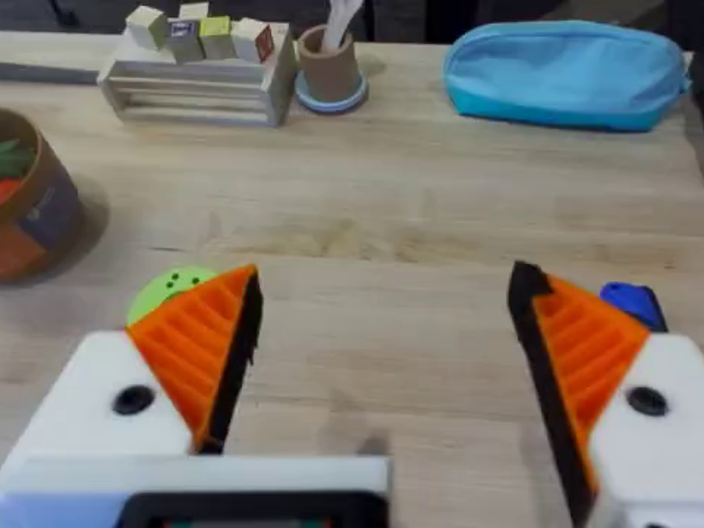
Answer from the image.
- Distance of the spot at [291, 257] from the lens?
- 494 mm.
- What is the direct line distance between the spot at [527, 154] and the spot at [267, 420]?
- It's about 358 mm.
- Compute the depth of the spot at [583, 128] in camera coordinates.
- The depth is 553 mm.
